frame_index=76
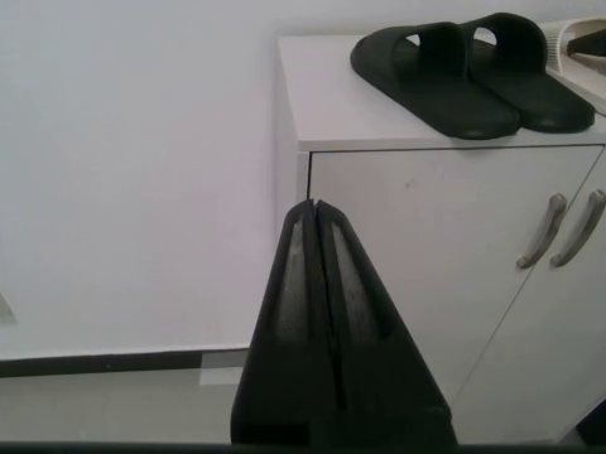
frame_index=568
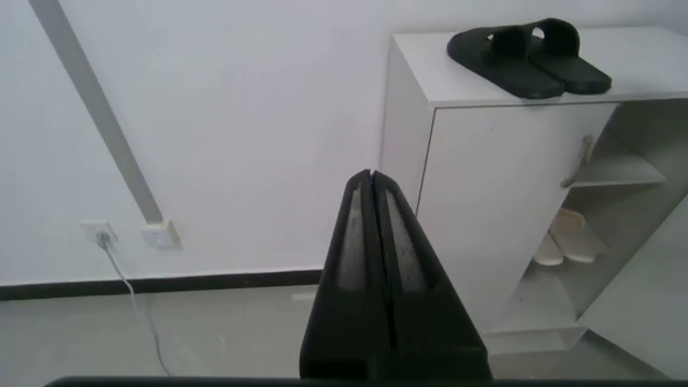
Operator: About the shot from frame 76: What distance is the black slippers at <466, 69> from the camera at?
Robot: Somewhere near 424 millimetres.
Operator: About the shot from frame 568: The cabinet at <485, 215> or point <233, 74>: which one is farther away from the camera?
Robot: Point <233, 74> is deeper.
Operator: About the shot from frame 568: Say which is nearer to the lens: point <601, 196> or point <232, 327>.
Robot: Point <601, 196> is closer to the camera.
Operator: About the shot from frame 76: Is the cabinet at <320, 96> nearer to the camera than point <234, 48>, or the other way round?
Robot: The cabinet at <320, 96>, it seems.
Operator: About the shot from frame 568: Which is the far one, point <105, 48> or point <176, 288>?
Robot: I'd go with point <176, 288>.
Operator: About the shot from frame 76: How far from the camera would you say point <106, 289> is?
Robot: Around 819 millimetres.
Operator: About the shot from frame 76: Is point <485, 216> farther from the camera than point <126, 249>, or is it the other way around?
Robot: Point <126, 249> sits farther back.
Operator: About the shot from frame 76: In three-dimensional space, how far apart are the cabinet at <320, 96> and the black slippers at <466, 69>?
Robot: Roughly 153 millimetres in a straight line.
